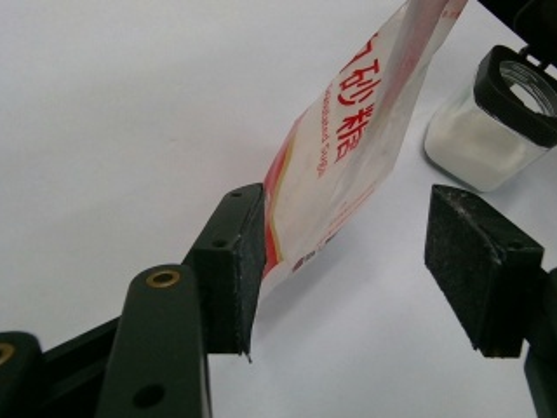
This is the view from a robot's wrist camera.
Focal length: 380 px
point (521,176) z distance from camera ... 33.7 centimetres
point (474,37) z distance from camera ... 44.8 centimetres
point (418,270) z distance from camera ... 24.9 centimetres
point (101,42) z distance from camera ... 26.8 centimetres
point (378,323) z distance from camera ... 22.0 centimetres
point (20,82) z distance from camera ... 23.4 centimetres
